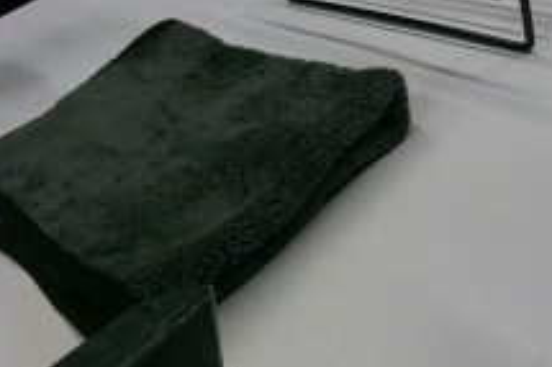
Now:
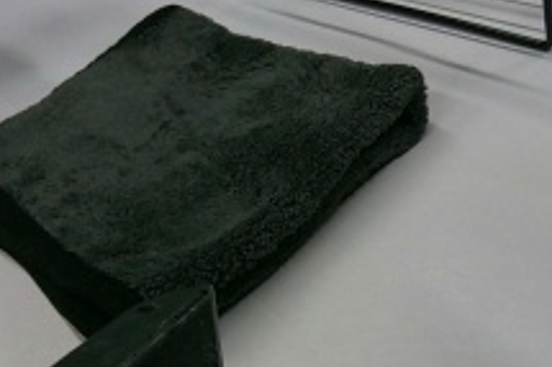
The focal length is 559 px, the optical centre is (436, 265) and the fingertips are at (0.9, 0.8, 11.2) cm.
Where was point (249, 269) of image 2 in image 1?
[235, 264]
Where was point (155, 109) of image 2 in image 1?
[151, 117]
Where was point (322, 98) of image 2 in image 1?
[308, 103]
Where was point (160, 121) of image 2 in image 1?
[156, 129]
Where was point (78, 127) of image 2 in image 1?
[78, 136]
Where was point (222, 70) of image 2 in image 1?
[215, 79]
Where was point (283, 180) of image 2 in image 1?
[269, 180]
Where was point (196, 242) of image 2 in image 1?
[185, 239]
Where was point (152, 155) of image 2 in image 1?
[147, 160]
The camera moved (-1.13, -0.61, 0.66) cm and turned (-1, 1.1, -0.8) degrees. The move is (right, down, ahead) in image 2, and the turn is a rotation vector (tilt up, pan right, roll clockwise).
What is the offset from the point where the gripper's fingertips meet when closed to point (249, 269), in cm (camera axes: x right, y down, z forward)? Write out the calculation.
Match in image 1: (235, 264)
Lens distortion: small
Without the rotation = (235, 264) rotated by (1, -1.1, 0.8) degrees = (223, 251)
Shift in x = 223 − 249 = -26 px
Pixels from centre = 223 − 436 = -213 px
Depth = (focal length × move right − pixels from centre × move ahead) / shift = (559 × (-1.13) − (-213) × 0.66) / (-26) = (-631.67 − (-140.58)) / (-26) = -491.09 / (-26) = 18.9 cm
Right of the camera = (x − centre x) × depth / focal length = (249 − 436) × 18.9 / 559 = -6.3 cm
Down from the camera = (y − centre y) × depth / focal length = (269 − 265) × 18.9 / 559 = 0.1 cm
From the fingertips = (right, down, depth) − fingertips = (-6.3, 0.1, 18.9) − (0.9, 0.8, 11.2) = (-7.2, -0.7, 7.7) cm
If I closed now, would that point be between the fingertips? no
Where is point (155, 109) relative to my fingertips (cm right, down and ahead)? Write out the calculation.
Match in image 1: (151, 117)
Lens distortion: small
Without the rotation = (151, 117) rotated by (1, -1.1, 0.8) degrees = (138, 101)
Shift in x = 138 − 155 = -17 px
Pixels from centre = 138 − 436 = -298 px
Depth = (focal length × move right − pixels from centre × move ahead) / shift = (559 × (-1.13) − (-298) × 0.66) / (-17) = (-631.67 − (-196.68)) / (-17) = -434.99 / (-17) = 25.6 cm
Right of the camera = (x − centre x) × depth / focal length = (155 − 436) × 25.6 / 559 = -12.9 cm
Down from the camera = (y − centre y) × depth / focal length = (109 − 265) × 25.6 / 559 = -7.1 cm
From the fingertips = (right, down, depth) − fingertips = (-12.9, -7.1, 25.6) − (0.9, 0.8, 11.2) = (-13.8, -7.9, 14.4) cm
If I closed now, would that point be between the fingertips? no
